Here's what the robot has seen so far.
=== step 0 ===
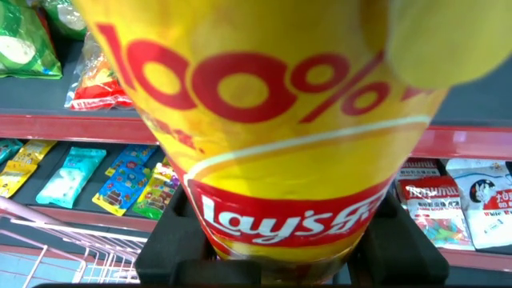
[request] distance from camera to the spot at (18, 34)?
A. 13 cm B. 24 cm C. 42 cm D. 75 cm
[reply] C
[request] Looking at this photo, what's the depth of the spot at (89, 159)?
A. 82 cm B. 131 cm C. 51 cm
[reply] A
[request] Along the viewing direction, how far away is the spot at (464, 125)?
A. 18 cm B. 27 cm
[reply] B
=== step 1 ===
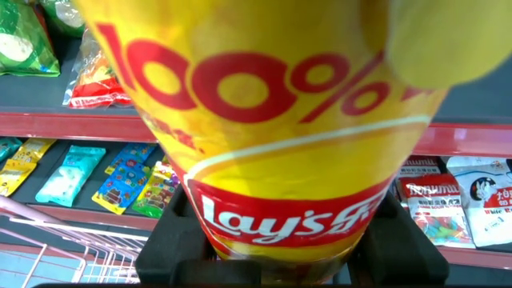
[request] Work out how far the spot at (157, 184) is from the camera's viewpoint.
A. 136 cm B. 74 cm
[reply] B
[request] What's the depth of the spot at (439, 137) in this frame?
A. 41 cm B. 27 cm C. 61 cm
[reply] B
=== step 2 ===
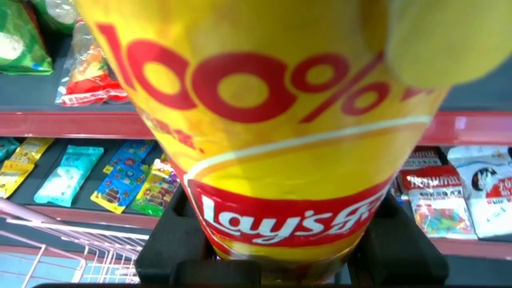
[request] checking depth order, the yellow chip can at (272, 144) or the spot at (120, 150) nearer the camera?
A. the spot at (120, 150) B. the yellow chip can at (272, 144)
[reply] B
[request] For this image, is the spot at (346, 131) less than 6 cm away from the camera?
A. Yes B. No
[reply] A
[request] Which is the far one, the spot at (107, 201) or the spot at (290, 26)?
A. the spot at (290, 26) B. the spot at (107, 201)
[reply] B
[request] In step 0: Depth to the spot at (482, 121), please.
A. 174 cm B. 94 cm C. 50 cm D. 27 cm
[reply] D
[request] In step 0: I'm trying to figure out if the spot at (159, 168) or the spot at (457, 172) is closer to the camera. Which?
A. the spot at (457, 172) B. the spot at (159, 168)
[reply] A
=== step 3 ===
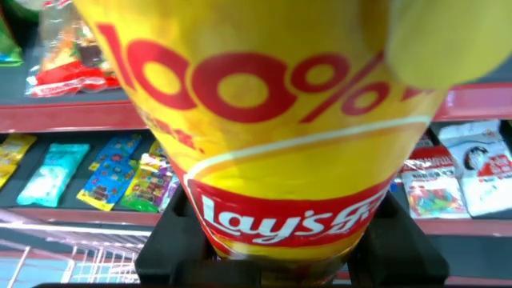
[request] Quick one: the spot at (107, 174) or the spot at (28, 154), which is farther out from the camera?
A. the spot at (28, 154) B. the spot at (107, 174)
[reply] A
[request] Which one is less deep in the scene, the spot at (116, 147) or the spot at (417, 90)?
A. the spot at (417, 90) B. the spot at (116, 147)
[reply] A
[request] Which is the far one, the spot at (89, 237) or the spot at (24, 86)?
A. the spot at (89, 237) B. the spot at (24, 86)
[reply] A
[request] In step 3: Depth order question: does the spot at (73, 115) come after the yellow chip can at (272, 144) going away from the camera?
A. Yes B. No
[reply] A
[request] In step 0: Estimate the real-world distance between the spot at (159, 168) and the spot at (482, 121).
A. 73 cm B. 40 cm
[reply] A
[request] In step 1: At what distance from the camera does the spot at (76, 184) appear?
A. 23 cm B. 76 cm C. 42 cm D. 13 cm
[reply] B
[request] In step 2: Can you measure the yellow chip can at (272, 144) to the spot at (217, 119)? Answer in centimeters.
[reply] 1 cm.
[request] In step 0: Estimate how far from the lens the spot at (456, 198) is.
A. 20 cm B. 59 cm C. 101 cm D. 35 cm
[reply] B
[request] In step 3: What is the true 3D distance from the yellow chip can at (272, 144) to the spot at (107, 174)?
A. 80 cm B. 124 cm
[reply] A
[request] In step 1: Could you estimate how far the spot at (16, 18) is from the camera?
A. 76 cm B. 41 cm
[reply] B
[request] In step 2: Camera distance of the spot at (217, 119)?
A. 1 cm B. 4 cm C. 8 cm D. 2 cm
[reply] B
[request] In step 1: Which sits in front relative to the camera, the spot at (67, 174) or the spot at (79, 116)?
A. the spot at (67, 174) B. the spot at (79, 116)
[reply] B
